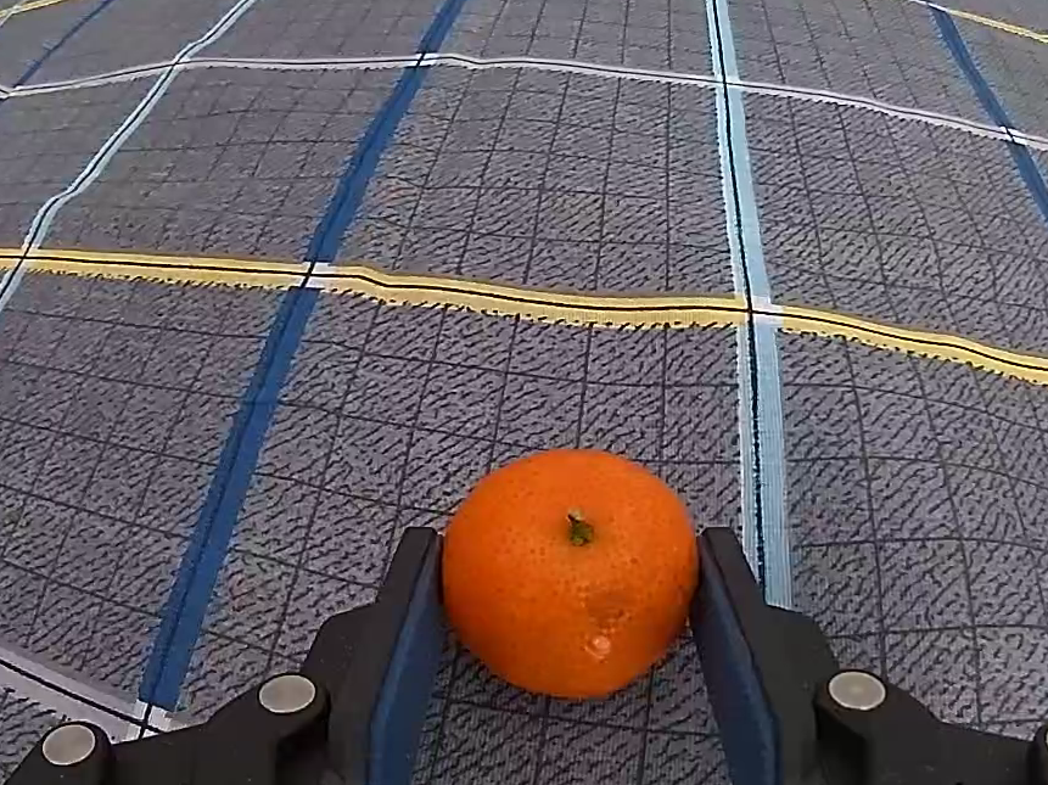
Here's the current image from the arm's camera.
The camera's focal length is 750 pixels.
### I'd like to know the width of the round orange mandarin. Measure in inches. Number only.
1.4

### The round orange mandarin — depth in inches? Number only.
3.8

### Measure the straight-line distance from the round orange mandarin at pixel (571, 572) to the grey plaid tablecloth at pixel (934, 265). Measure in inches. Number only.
5.3

